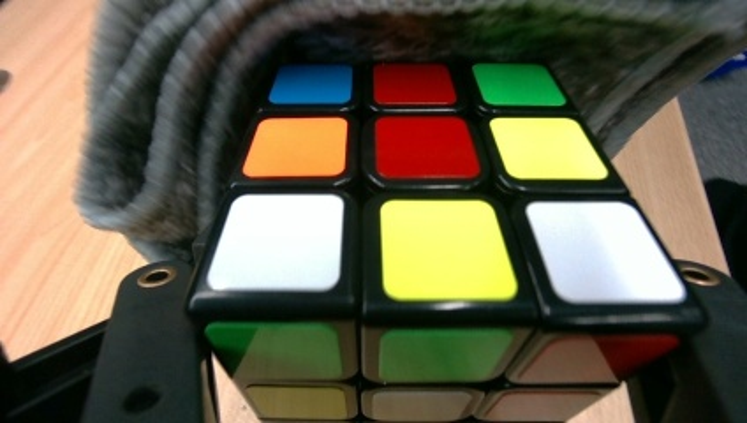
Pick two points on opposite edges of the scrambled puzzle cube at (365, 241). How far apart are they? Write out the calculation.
Physical size ≈ 7.4 cm
Endpoints: (208, 241), (658, 241)
Apparent size = 658 - 208 = 450 px
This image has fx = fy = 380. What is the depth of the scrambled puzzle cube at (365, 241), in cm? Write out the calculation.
Depth = focal length * physical size / apparent size = 380 * 7.4 / 450 = 6.2 cm
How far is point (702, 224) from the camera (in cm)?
17.8
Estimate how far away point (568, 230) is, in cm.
6.3
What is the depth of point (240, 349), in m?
0.06
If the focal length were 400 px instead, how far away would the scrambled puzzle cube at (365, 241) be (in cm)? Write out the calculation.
Depth = focal length * physical size / apparent size = 400 * 7.4 / 450 = 6.6 cm
